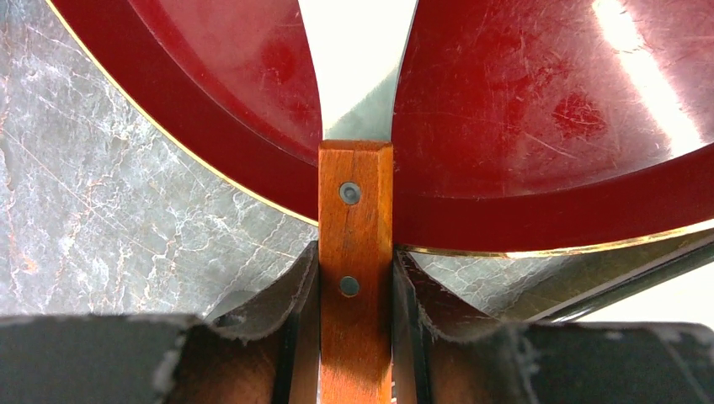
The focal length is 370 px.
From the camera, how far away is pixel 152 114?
0.138m

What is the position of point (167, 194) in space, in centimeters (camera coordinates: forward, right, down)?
(19.0, -10.3, -0.5)

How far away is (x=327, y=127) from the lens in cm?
11.4

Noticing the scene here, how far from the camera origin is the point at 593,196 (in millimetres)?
120

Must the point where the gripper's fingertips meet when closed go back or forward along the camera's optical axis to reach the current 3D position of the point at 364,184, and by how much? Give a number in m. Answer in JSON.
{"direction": "back", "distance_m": 0.043}

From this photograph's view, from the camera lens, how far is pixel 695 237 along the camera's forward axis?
0.115 meters

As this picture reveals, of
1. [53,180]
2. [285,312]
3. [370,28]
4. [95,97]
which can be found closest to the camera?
[285,312]

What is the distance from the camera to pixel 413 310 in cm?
8.2

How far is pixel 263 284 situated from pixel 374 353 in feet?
0.342

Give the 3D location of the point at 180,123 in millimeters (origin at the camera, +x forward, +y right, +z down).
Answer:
(142, -71, -31)

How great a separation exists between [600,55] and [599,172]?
0.121 ft

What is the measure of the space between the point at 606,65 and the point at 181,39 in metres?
0.151

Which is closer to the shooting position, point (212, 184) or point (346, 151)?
point (346, 151)

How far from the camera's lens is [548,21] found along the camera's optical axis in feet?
0.350

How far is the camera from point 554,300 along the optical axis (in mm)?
144

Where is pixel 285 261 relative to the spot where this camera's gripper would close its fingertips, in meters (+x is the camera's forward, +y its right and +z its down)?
(0.038, -0.038, 0.011)

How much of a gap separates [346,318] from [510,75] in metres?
0.093

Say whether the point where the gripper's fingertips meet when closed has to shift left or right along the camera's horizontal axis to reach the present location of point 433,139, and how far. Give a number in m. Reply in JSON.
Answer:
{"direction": "right", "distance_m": 0.027}

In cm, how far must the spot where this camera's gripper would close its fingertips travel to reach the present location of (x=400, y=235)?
2.3

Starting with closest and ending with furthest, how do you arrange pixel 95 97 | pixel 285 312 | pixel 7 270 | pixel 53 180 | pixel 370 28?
pixel 285 312 → pixel 370 28 → pixel 95 97 → pixel 53 180 → pixel 7 270

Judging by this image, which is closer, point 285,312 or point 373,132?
point 285,312

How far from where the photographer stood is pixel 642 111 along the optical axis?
0.109 metres

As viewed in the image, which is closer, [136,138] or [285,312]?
[285,312]

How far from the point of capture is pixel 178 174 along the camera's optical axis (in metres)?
0.182

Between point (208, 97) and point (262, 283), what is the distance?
0.101 meters

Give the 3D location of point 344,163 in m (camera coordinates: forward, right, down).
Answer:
(0.106, -0.005, -0.012)

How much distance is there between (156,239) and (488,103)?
192mm
